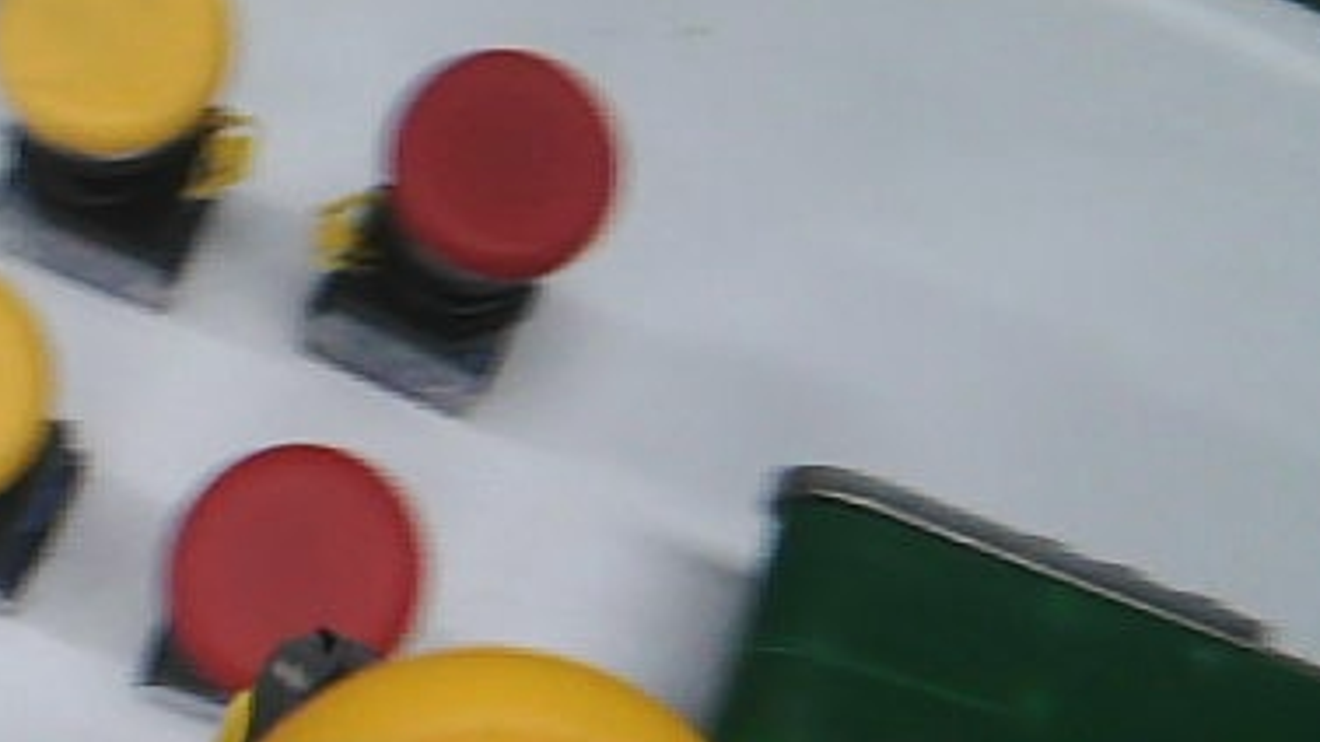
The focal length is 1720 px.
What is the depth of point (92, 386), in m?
0.325
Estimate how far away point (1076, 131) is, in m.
0.381
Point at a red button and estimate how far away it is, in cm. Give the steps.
Position in the image: (502, 148)
Edge pixels: (504, 50), (504, 281)
Size in pixels = 281 - 50 = 231 px
True size ~ 3.8 cm
Depth = focal length * true size / size in pixels = 1720 * 3.8 / 231 = 28.3 cm
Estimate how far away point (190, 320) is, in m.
0.332
